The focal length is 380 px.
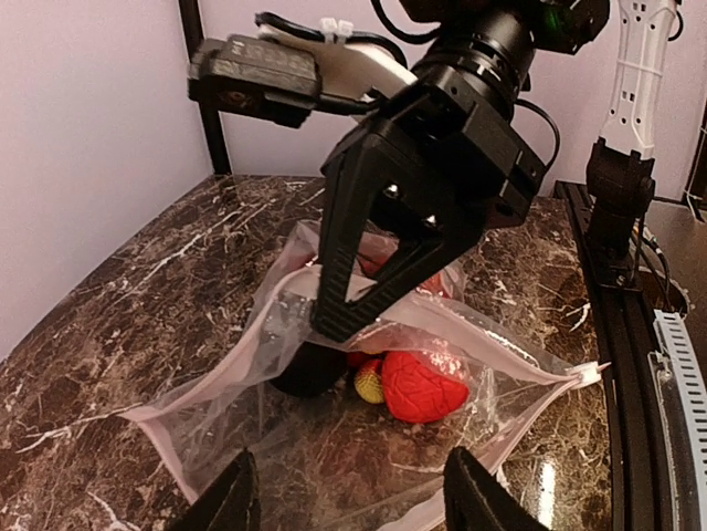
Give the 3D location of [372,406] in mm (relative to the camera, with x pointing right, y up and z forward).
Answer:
(25, -118, 306)

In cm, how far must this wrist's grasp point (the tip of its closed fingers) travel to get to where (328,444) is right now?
20.9

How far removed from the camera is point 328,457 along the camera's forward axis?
272mm

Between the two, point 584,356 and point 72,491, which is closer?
point 72,491

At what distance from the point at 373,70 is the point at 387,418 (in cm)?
25.8

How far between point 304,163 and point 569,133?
535 mm

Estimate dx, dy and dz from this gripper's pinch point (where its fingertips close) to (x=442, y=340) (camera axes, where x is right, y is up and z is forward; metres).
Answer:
(0.044, 0.020, 0.081)

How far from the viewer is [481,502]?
0.210ft

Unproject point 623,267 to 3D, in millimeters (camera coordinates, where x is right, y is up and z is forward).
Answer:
(351, 0, 387)

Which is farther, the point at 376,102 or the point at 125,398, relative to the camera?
the point at 125,398

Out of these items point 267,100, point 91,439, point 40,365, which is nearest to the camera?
point 267,100

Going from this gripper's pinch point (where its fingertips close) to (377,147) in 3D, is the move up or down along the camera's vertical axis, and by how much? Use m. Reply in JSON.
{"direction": "up", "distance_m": 0.099}

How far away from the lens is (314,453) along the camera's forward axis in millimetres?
276

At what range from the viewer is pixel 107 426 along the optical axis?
29.8 cm

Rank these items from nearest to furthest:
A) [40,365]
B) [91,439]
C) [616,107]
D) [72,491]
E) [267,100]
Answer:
[267,100]
[72,491]
[91,439]
[616,107]
[40,365]

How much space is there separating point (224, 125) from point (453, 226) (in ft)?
2.59

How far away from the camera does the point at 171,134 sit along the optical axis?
69.6 centimetres

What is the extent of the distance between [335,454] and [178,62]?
0.78m

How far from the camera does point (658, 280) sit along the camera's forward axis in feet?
1.21

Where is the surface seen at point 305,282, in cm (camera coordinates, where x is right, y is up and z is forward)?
(-1.6, -0.6, 15.4)

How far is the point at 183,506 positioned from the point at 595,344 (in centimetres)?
40.5

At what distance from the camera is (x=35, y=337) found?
0.41 meters

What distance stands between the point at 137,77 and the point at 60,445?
2.032 ft

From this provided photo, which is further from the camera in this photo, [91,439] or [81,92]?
[81,92]

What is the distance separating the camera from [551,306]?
0.37 m

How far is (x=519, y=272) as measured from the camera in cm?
42.5

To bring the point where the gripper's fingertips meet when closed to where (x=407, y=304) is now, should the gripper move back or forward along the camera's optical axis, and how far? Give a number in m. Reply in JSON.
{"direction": "forward", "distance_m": 0.075}
